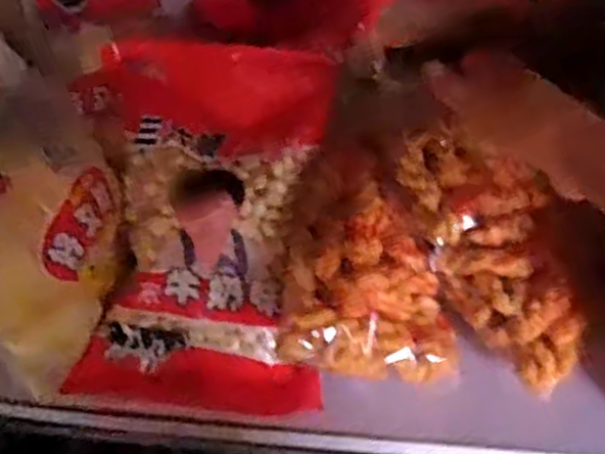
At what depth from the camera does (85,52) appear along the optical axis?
2.048 feet

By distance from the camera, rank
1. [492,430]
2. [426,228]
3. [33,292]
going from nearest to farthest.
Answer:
[33,292], [426,228], [492,430]

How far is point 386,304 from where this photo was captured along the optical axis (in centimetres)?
50.9

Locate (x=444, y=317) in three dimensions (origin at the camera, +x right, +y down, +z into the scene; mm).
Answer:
(104, 67, 548)

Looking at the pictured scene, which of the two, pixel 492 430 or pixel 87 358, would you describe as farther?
pixel 492 430

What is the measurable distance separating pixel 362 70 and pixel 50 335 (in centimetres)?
32.6

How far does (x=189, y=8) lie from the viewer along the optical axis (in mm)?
656

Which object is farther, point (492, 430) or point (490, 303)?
point (492, 430)

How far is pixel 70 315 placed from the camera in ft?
1.70

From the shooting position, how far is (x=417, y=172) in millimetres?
537

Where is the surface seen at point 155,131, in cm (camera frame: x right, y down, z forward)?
(-11.1, -7.3, 56.4)

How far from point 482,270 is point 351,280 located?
9.9 cm

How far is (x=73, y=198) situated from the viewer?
1.653 ft

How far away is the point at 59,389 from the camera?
0.55m

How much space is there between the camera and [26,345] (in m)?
0.51

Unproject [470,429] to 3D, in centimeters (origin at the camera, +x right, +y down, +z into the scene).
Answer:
(15.6, 18.8, 69.0)

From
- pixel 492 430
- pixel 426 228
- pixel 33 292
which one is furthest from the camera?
pixel 492 430

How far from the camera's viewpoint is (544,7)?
63.2 cm

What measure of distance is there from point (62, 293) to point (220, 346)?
4.52 inches

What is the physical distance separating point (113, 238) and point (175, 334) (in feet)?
0.27

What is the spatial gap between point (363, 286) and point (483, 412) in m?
0.26

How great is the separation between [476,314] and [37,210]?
311 millimetres

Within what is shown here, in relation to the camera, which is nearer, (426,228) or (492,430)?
(426,228)
